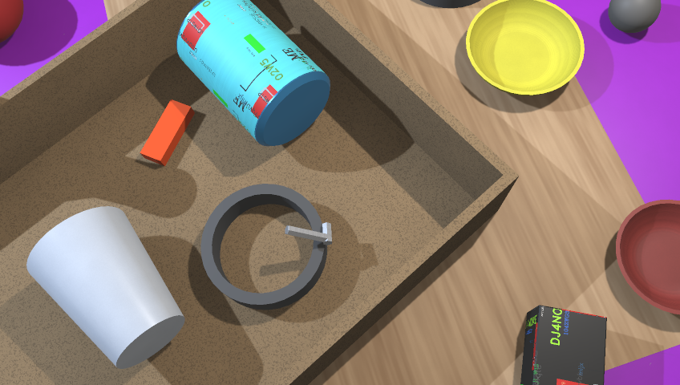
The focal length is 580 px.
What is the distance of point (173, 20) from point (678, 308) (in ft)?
1.466

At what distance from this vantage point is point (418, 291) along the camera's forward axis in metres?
0.441

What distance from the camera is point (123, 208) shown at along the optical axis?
18.71 inches

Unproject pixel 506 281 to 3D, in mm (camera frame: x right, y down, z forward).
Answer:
(125, 67, 439)

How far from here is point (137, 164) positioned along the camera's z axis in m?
0.488

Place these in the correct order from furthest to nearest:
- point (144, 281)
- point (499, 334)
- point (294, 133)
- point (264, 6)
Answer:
point (264, 6) → point (294, 133) → point (499, 334) → point (144, 281)

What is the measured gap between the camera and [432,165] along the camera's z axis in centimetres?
47.2

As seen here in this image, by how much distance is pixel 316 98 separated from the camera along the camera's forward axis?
0.453 m

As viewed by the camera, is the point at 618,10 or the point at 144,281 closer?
the point at 144,281

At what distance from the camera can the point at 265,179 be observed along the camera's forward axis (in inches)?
18.76

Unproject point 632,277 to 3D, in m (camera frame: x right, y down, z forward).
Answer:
(0.213, 0.062, 0.425)

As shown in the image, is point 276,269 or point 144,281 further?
point 276,269

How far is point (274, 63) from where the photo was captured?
42.3cm

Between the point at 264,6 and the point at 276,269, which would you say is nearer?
the point at 276,269

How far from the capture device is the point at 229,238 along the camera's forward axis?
461mm

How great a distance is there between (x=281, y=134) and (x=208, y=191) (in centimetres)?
7.8

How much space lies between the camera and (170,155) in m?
0.488

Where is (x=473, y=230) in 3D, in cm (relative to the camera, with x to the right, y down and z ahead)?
(10.0, 2.9, 44.0)

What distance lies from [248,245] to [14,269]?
18.7 centimetres

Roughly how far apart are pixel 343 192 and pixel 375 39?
148 millimetres

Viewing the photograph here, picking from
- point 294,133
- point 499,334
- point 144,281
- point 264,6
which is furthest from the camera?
point 264,6

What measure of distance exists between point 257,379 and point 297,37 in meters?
0.292

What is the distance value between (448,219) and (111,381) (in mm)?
280
